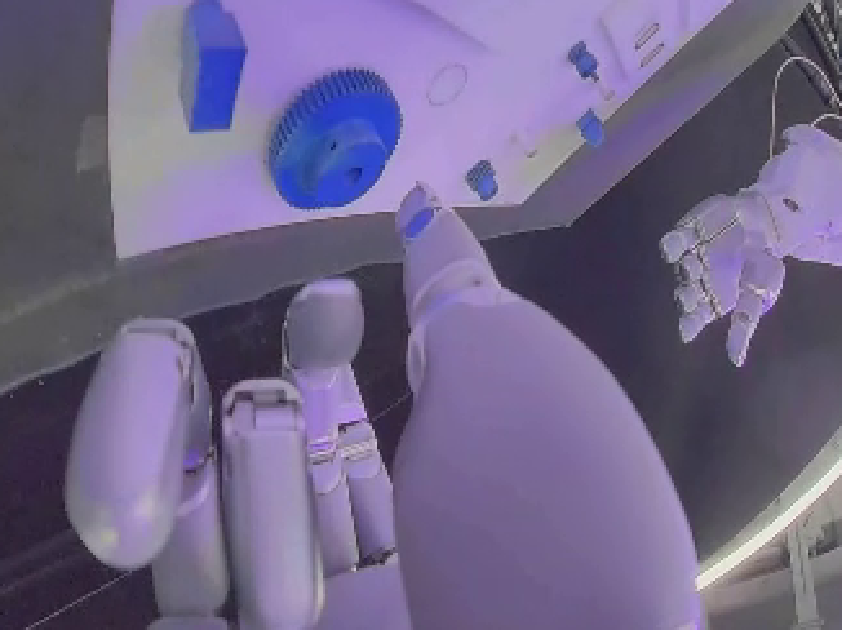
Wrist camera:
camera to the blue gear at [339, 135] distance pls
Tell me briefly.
The blue gear at [339, 135] lies at roughly 122mm from the camera.
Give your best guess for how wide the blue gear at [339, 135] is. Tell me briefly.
The physical width of the blue gear at [339, 135] comes out to 58mm.
